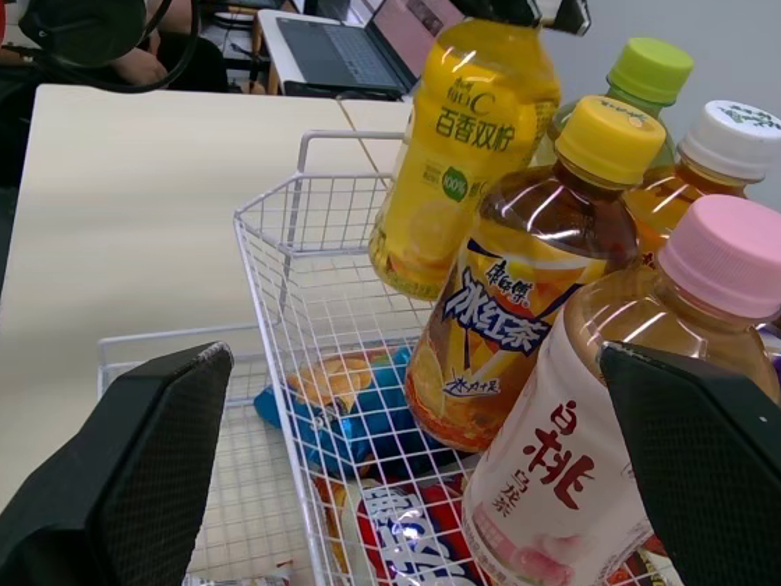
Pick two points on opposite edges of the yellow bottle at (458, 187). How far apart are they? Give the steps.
True size ≈ 13.7 cm
Endpoints: (423, 299), (510, 25)
Size in the image = √((510 − 423)² + (299 − 25)²) = 287 px
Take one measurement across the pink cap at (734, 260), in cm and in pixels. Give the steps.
True size ≈ 3.1 cm
Endpoints: (708, 303), (768, 209)
Size in the image = √((768 − 708)² + (303 − 209)²) = 112 px
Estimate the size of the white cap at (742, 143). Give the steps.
True size ≈ 3.3 cm
Endpoints: (699, 118), (773, 161)
Size in the image = √((773 − 699)² + (161 − 118)²) = 86 px
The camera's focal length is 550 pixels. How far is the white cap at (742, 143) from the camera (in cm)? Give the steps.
Depth = focal length × true size / size in the image = 550 × 3.3 / 86 = 21.1 cm
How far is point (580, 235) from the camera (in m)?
0.196
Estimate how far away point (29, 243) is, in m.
0.498
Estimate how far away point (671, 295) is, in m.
0.149
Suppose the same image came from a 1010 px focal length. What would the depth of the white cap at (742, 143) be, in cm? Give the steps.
Depth = focal length × true size / size in the image = 1010 × 3.3 / 86 = 38.8 cm
